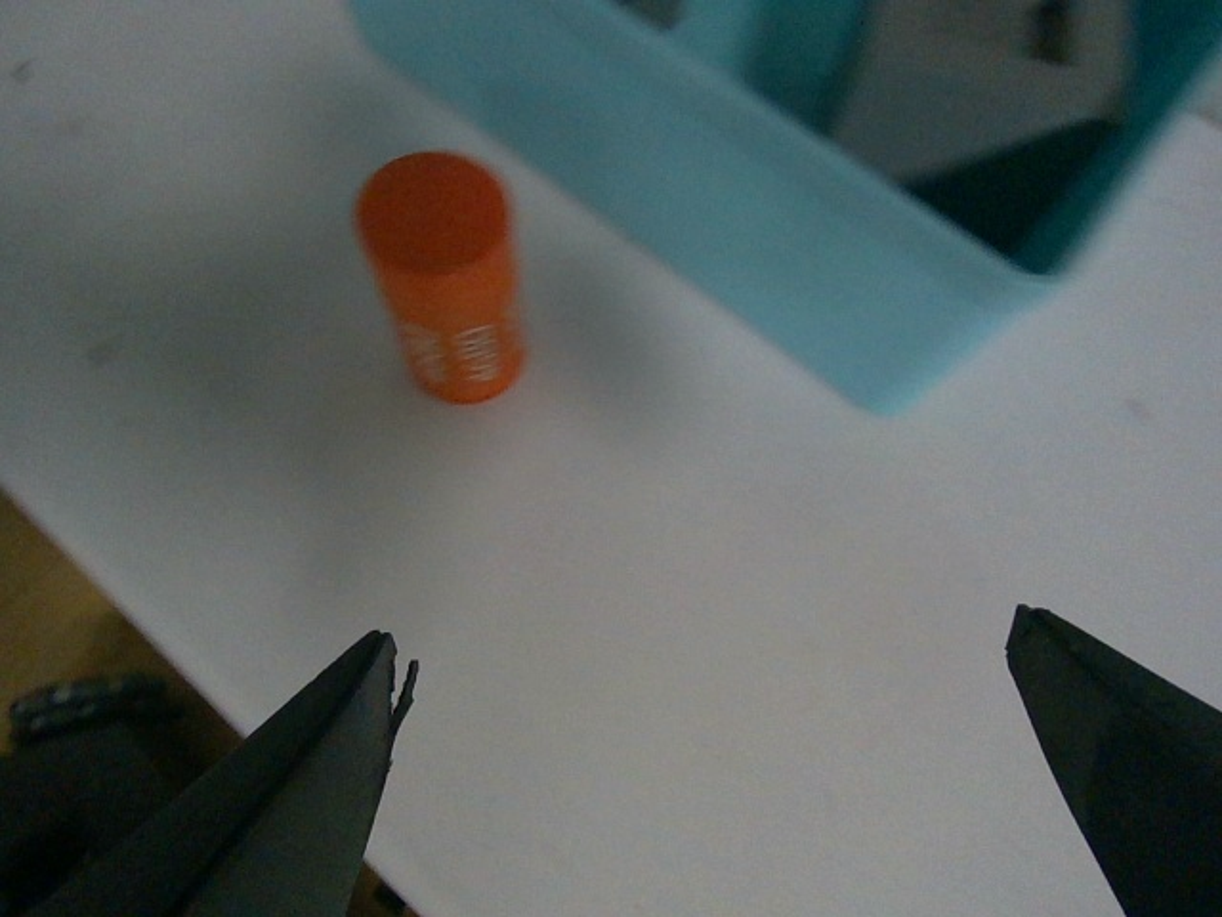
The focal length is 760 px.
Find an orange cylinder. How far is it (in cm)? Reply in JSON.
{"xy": [434, 220], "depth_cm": 22.4}
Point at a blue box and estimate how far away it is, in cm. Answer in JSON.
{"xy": [680, 128], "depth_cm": 23.4}
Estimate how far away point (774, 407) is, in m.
0.300
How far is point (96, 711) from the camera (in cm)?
81.6
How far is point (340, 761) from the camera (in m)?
0.083
